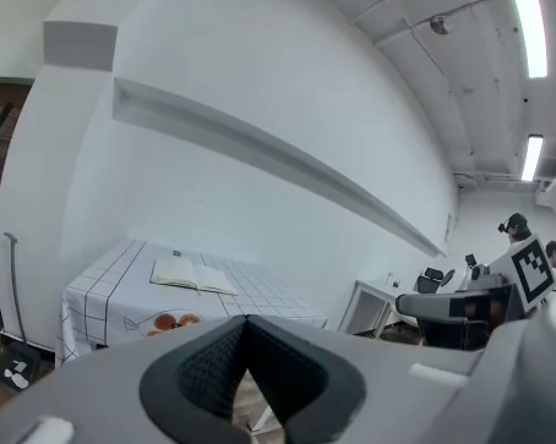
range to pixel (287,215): 124 centimetres
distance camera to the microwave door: microwave door not found
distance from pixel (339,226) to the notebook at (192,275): 126 centimetres
